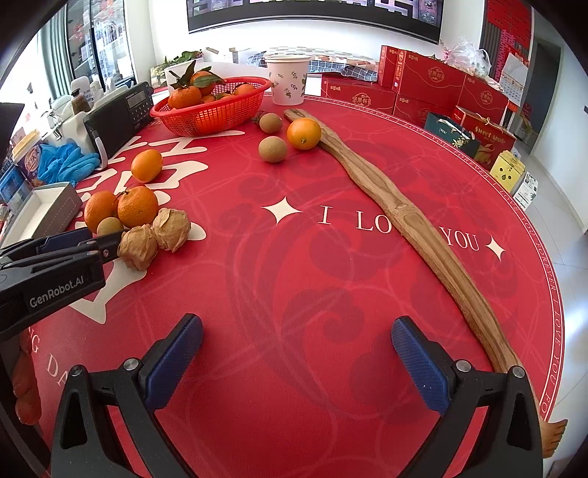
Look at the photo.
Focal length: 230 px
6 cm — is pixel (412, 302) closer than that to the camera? No.
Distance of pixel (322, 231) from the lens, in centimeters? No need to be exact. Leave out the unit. 15
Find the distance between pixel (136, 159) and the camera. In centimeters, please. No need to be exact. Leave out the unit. 17
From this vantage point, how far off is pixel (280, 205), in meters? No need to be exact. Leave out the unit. 0.17
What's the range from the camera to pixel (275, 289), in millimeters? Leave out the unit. 127
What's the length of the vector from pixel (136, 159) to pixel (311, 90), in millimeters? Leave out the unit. 1395
